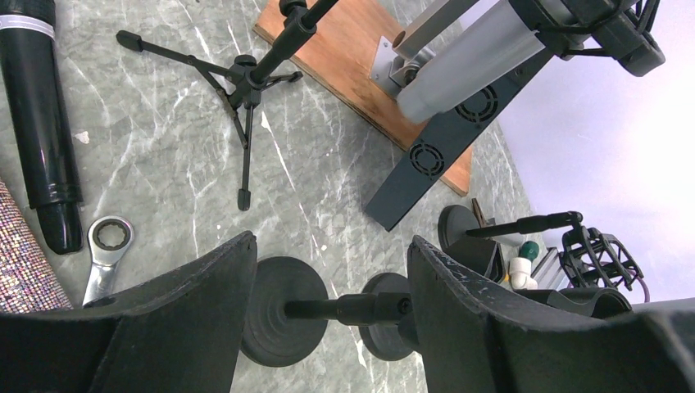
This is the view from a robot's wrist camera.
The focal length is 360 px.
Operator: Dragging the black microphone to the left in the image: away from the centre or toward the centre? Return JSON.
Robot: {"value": "away from the centre"}
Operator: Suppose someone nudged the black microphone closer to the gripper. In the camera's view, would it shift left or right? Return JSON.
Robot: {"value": "right"}
